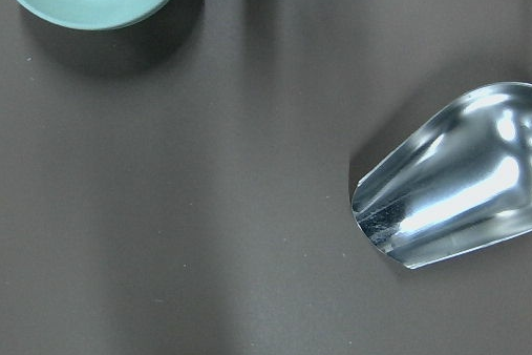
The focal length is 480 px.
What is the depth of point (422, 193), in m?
0.328
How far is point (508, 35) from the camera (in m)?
0.342
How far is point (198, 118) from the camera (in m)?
0.349
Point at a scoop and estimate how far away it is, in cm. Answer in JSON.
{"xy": [480, 178], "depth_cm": 32.1}
